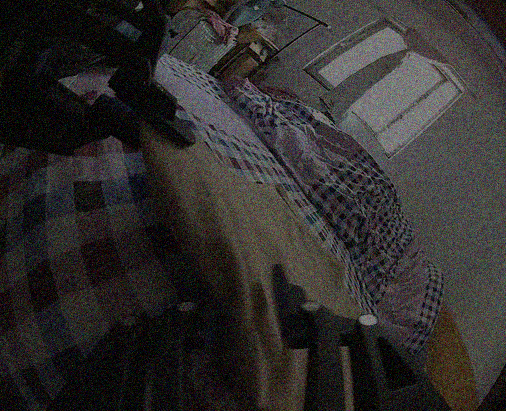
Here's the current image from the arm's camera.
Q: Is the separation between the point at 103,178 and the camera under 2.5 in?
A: no
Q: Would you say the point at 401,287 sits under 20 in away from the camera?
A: no
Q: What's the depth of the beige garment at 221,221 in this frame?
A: Somewhere near 4.2 in.
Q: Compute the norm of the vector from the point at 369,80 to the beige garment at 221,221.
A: It's about 57.1 in.
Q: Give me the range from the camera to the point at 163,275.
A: The depth is 4.5 in.
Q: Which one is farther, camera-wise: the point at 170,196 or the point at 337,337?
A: The point at 170,196, it's more distant.
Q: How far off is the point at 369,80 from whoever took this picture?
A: I'd say 34.0 in.
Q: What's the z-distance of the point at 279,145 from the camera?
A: Close to 23.7 in.
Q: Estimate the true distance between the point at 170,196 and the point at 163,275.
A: They're about 2.2 in apart.
